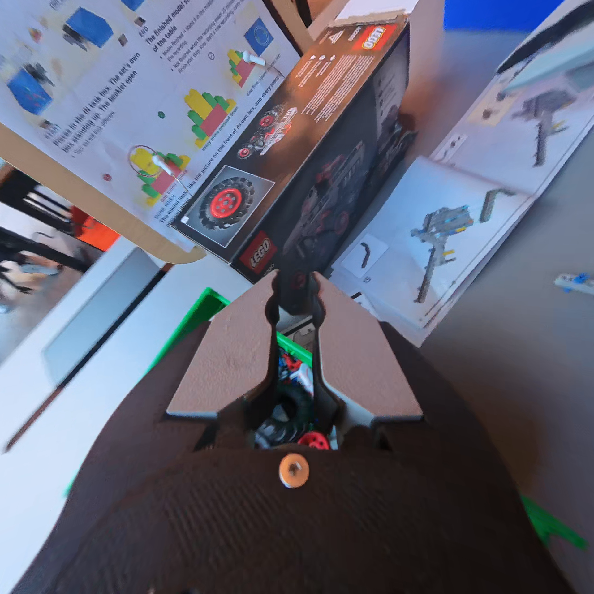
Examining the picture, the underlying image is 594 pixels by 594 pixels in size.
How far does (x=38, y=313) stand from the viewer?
1.803 m

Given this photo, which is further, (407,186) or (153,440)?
(407,186)

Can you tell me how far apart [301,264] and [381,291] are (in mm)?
98

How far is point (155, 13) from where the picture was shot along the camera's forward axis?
0.241 metres

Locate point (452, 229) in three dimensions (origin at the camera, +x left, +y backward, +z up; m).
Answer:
(-0.165, -0.266, 0.072)

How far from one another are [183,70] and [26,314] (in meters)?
2.503

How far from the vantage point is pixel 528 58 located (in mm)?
264

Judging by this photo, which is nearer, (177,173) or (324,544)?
(324,544)

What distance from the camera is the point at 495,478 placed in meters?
0.052

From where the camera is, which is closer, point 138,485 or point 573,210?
point 138,485

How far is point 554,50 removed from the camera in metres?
0.215

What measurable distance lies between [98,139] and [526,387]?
1.491 feet

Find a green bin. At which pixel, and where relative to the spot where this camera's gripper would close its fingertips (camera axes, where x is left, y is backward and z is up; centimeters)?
(208, 299), offset (8.5, -8.8, -1.7)

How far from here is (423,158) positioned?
29.7 centimetres

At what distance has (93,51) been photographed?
226 mm

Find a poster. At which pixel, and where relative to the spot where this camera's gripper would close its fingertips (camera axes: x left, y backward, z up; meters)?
(144, 80), offset (0.151, -0.096, 0.201)

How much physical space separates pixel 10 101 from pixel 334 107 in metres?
0.272

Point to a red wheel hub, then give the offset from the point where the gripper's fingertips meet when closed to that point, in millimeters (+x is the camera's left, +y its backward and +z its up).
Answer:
(313, 442), offset (-16, -83, -152)

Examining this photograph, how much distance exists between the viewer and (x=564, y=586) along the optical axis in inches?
1.58

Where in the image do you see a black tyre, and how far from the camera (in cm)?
[286,414], 25.0 cm

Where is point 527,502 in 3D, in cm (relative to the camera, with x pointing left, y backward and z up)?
(-12.5, -13.5, -11.1)
